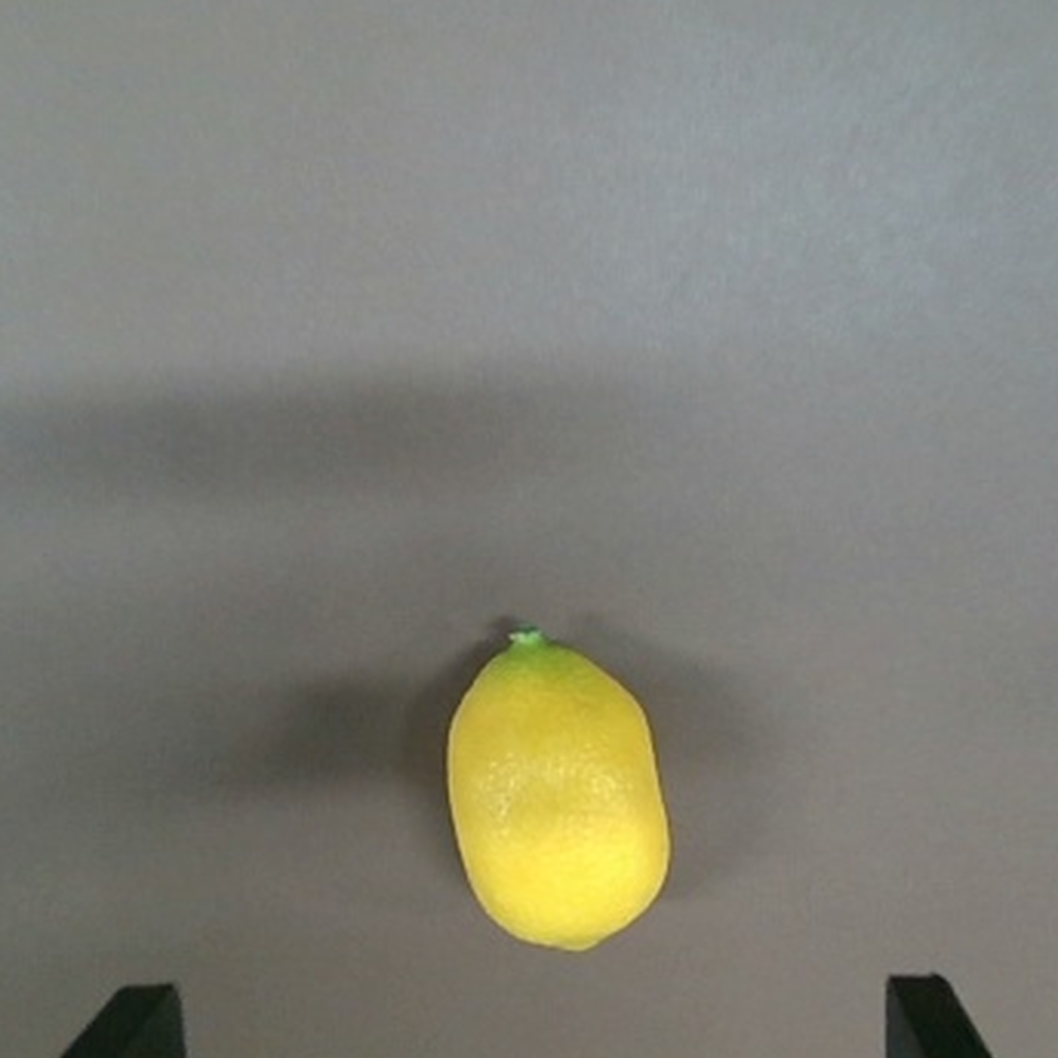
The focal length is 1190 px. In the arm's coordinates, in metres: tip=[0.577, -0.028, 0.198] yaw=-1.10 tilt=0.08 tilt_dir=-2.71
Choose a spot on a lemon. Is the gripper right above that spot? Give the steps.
Lemon: pixel (552, 758)
Where the gripper would land: (575, 627)
Error right in the image ≈ -0.005 m
Error up in the image ≈ -0.022 m
Image right, in the arm's axes = (cos(yaw), sin(yaw)) = (cos(-1.10), sin(-1.10)) = (0.454, -0.891)
Image up, in the arm's axes = (-sin(yaw), cos(yaw)) = (0.891, 0.454)
Move = error right · image right + error up · image up = -0.005 · (0.454, -0.891) + (-0.022) · (0.891, 0.454) = (-0.022, -0.006) m
Goal = tip + move = (0.577, -0.028) + (-0.022, -0.006) = (0.555, -0.034) m
Distance to move = √((-0.022)² + (-0.006)²) = 0.023 m
Lined up (within 0.02 m)? 0.023 ≥ 0.02, so no
